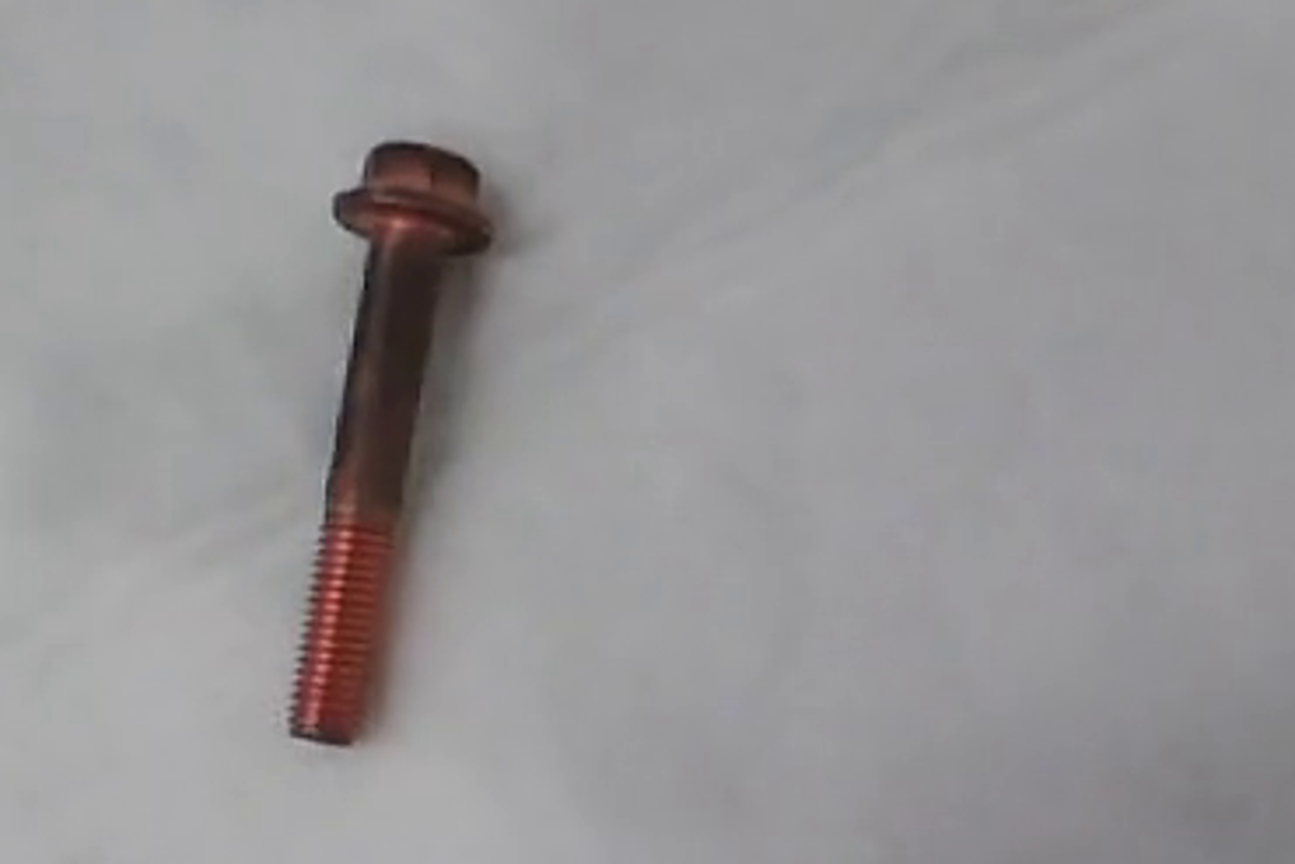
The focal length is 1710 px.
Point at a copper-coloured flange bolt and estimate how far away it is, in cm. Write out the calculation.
Location: (376, 459)
Opposite edges: (370, 719), (419, 144)
Size in pixels = sqrt((419 - 370)^2 + (719 - 144)^2) = 577 px
True size ≈ 7.6 cm
Depth = focal length * true size / size in pixels = 1710 * 7.6 / 577 = 22.5 cm
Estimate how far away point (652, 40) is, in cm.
23.7
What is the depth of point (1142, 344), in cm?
22.4
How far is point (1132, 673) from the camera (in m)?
0.216
